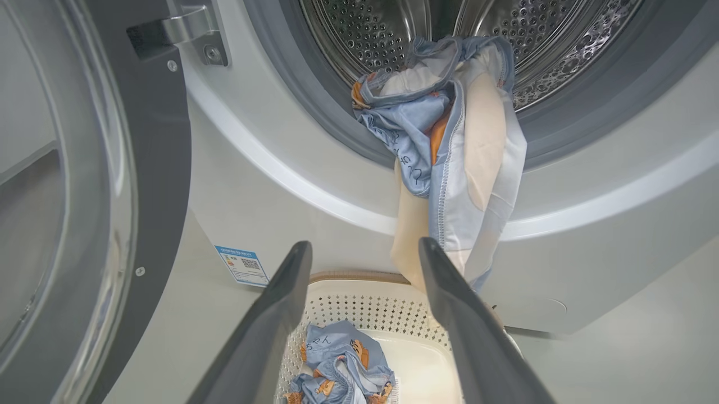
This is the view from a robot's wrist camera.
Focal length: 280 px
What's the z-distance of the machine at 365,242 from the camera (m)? 0.33 m
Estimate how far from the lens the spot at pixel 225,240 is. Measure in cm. 38 cm
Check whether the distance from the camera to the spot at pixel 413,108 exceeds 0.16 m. yep
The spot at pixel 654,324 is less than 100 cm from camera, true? yep
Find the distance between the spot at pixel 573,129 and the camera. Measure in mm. 207 mm
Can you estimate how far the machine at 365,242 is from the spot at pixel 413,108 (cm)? 17 cm
